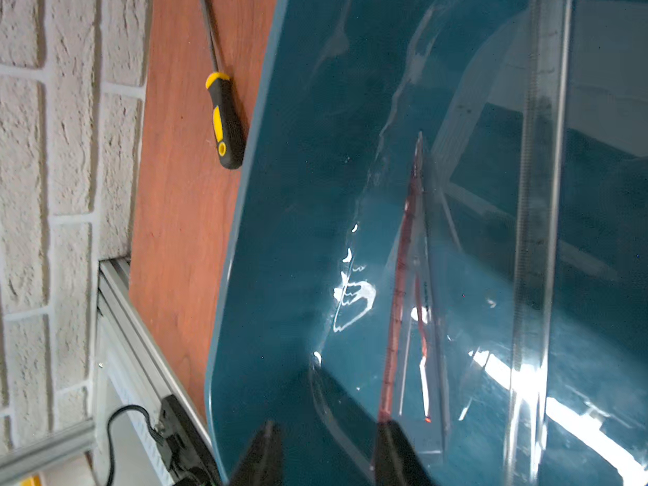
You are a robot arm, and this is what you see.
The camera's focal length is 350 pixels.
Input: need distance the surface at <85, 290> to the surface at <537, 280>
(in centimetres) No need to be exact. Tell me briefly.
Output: I get 52 cm.
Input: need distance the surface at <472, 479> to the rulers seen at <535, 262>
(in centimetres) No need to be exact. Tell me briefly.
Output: I get 9 cm.
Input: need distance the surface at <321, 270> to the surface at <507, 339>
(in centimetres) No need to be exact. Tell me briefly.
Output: I get 9 cm.
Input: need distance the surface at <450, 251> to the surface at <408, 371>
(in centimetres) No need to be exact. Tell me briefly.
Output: I get 6 cm.
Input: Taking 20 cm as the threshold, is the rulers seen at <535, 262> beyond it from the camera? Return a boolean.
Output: False
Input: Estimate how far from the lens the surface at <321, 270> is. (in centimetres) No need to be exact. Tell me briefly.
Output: Its depth is about 18 cm.
